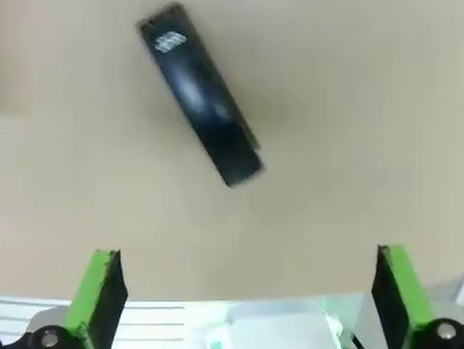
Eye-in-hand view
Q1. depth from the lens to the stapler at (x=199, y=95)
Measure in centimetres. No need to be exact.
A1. 27 centimetres

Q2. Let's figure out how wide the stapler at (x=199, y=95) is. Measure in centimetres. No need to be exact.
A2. 3 centimetres

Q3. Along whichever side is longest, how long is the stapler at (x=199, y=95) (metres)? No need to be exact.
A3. 0.11 metres

